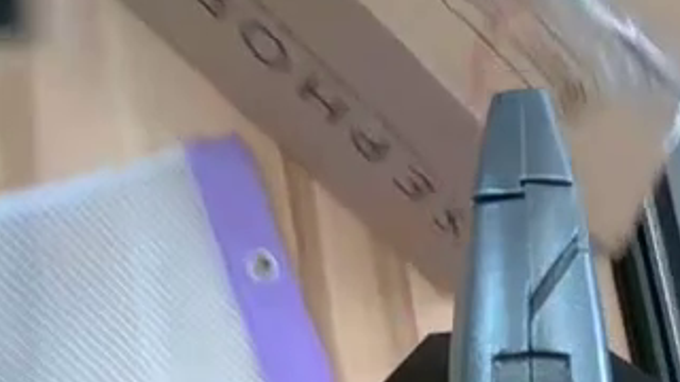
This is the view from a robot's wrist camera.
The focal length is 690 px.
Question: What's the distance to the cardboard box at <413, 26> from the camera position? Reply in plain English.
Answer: The camera sees the cardboard box at <413, 26> at a depth of 25.1 cm.

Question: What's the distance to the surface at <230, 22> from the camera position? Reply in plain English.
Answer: The camera sees the surface at <230, 22> at a depth of 30.3 cm.

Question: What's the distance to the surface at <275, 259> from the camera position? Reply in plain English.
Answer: The camera sees the surface at <275, 259> at a depth of 33.4 cm.

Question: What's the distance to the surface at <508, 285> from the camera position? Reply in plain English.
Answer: The camera sees the surface at <508, 285> at a depth of 7.4 cm.

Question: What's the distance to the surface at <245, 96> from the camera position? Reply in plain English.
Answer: The camera sees the surface at <245, 96> at a depth of 33.7 cm.

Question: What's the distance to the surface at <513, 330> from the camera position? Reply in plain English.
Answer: The camera sees the surface at <513, 330> at a depth of 7.1 cm.

